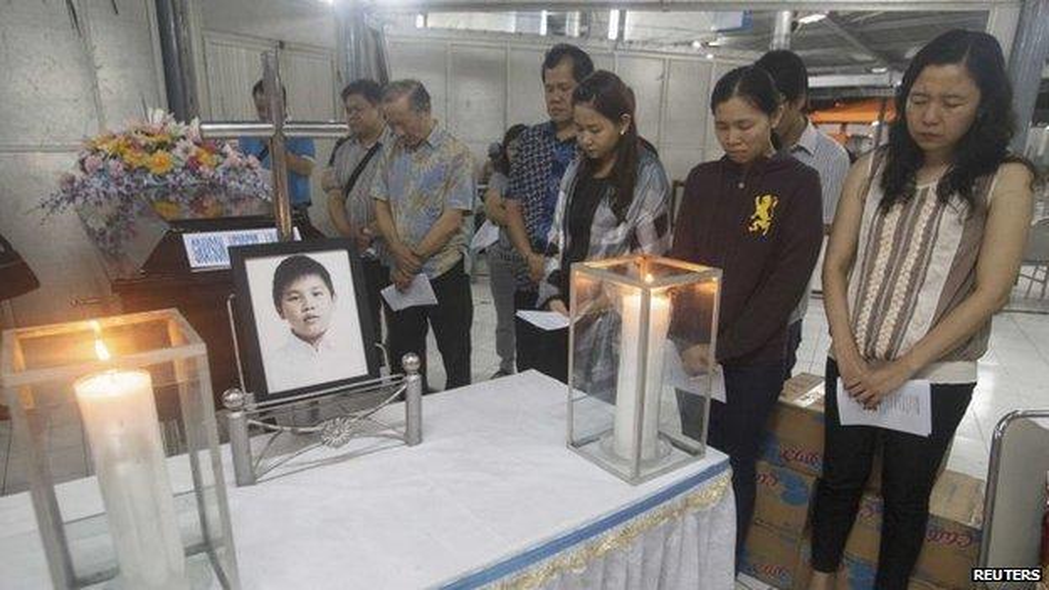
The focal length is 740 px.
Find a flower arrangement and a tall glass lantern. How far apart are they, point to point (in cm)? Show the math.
Flower arrangement: at (157, 179), depth ~ 232.5 cm
Tall glass lantern: at (641, 362), depth ~ 130.4 cm
Gap in the image plane ~ 145.3 cm
Depth gap = 232.5 - 130.4 = 102.1 cm
Total distance = sqrt(gap in the image plane**2 + depth gap**2) = sqrt(145.3**2 + 102.1**2) = 177.6 cm
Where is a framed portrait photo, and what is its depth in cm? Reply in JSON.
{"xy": [303, 318], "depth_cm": 135.7}
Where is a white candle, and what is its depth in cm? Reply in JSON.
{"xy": [632, 375], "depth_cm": 133.9}
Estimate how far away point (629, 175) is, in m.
2.116
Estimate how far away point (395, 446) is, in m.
1.446
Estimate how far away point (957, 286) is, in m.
1.690
